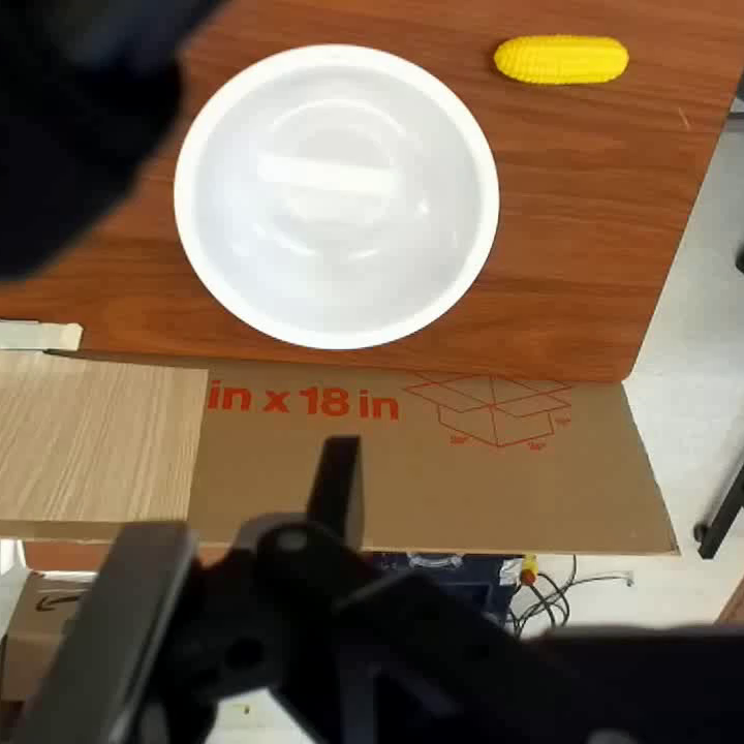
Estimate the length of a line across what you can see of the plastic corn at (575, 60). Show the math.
Physical span ≈ 9.2 cm
Edges: (492, 60), (629, 60)
Apparent span = 629 - 492 = 137 px
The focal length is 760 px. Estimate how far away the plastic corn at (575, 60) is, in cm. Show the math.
Depth = focal length × physical span / apparent span = 760 × 9.2 / 137 = 51.0 cm
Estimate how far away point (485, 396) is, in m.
0.66
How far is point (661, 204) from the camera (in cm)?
58.9
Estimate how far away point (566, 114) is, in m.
0.54
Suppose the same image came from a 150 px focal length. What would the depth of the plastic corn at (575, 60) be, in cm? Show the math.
Depth = focal length × physical span / apparent span = 150 × 9.2 / 137 = 10.1 cm
